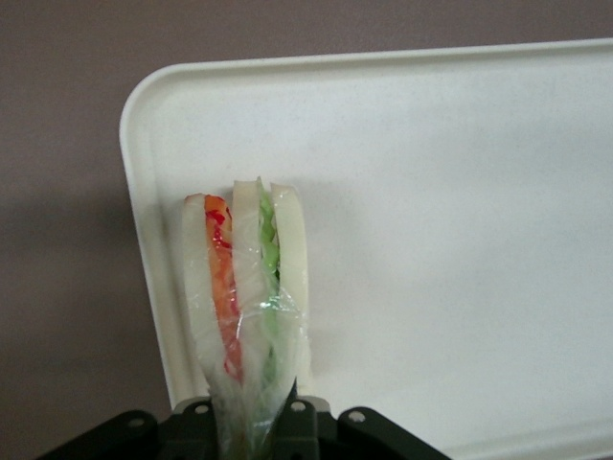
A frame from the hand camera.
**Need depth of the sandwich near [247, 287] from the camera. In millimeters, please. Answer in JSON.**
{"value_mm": 124}

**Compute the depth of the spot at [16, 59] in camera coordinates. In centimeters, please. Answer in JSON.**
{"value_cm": 17.8}

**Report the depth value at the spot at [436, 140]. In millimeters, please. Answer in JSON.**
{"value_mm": 212}

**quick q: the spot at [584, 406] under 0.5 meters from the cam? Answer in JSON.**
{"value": true}

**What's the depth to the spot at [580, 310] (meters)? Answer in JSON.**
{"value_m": 0.246}

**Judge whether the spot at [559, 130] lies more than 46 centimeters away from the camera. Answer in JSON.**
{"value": false}

